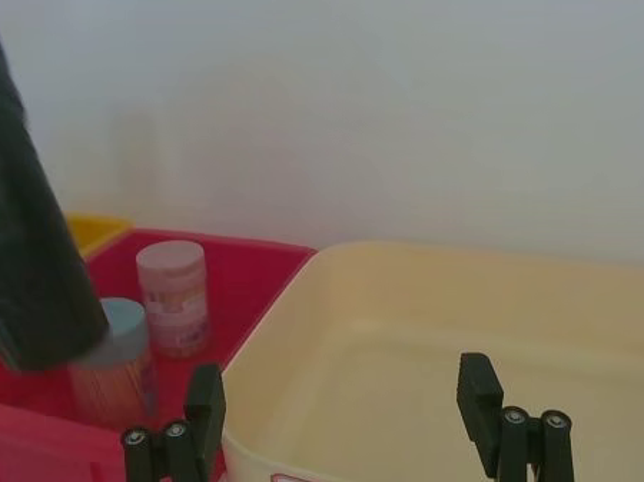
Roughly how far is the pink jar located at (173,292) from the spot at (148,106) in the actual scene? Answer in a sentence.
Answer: Between the pink jar located at (173,292) and the spot at (148,106), the distance is 20.4 cm.
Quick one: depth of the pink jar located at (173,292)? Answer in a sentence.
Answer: The pink jar located at (173,292) has a depth from the camera of 39.6 cm.
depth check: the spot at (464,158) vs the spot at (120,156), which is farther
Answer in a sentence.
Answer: Of the spot at (464,158) and the spot at (120,156), the camera is farther from the spot at (120,156).
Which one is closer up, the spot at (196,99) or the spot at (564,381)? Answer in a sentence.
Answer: Of the spot at (196,99) and the spot at (564,381), nearest the camera position is the spot at (564,381).
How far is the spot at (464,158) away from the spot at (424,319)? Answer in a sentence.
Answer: The spot at (424,319) lies at a distance from the spot at (464,158) of about 13.0 cm.
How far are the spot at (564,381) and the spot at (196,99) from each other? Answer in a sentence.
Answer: A straight line from the spot at (564,381) to the spot at (196,99) would be 37.4 cm long.
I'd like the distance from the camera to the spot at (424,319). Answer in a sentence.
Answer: The z-distance from the camera to the spot at (424,319) is 44.8 cm.
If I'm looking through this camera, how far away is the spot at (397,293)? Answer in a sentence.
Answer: The z-distance from the camera to the spot at (397,293) is 44.7 cm.
